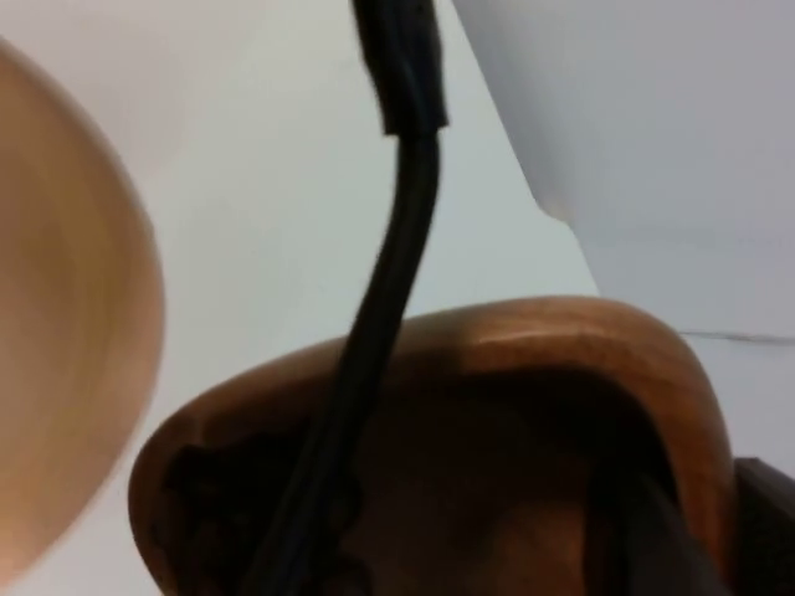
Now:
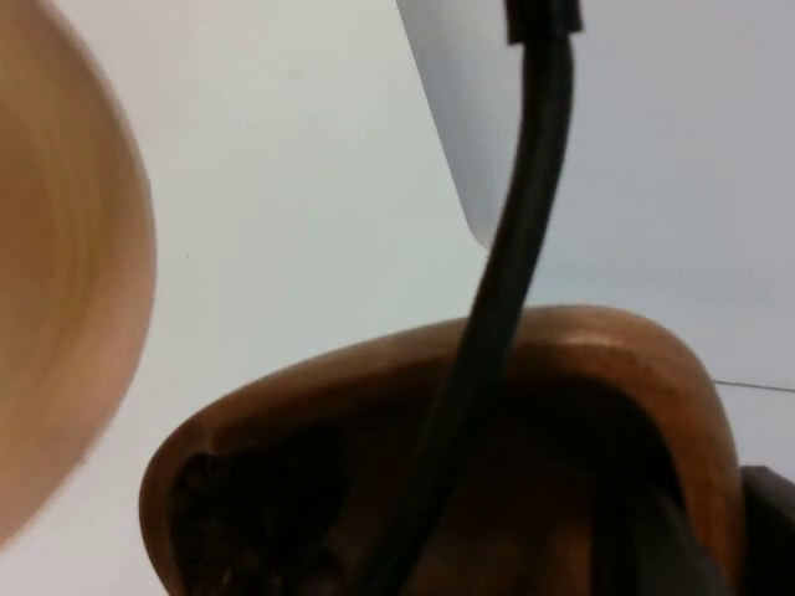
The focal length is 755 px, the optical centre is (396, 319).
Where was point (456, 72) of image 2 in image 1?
[514, 55]
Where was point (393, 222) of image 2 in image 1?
[457, 209]
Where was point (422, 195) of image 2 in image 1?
[486, 180]
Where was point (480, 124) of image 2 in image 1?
[540, 105]
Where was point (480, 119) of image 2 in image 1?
[540, 100]
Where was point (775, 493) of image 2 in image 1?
on the gripper
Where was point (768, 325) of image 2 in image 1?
out of view
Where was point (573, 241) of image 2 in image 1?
[642, 214]
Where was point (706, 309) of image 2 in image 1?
out of view
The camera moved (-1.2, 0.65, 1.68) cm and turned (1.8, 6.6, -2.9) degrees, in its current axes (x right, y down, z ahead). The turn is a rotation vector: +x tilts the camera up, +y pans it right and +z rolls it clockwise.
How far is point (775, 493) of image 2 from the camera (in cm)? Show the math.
Match in image 1: it moves with the camera, so can't triangulate
Depth by eye ~ 10.6 cm
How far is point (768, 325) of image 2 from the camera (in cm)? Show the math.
Match in image 1: out of view, so can't triangulate
Depth by eye ~ 50.1 cm
